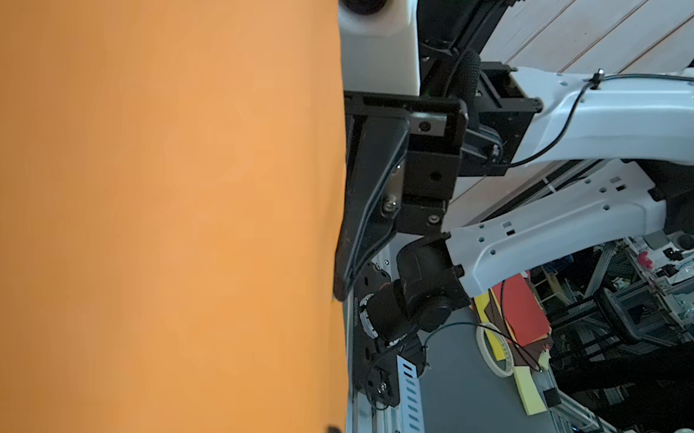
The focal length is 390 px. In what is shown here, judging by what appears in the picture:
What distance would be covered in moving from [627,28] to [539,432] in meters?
0.60

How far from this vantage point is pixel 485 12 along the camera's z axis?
222 millimetres

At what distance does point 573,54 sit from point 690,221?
324 mm

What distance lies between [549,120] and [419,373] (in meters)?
0.36

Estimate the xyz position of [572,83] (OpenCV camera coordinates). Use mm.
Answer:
(174, -98, 324)

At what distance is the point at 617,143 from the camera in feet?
1.09

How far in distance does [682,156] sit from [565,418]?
0.61 m

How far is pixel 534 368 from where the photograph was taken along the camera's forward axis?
78.2 centimetres

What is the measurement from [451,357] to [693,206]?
35.0 cm

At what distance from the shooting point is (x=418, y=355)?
561 mm

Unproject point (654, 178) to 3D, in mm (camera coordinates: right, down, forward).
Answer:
(292, -34, 401)

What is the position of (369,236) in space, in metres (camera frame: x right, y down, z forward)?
(0.009, 0.008, 0.172)

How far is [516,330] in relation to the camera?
2.611 feet

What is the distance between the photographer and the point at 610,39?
1.994ft

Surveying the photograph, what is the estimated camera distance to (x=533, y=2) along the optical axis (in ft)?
1.90

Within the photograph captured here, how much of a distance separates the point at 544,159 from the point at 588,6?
39.9 centimetres

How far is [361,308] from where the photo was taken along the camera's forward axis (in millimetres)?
511

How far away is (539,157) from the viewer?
31.4 centimetres
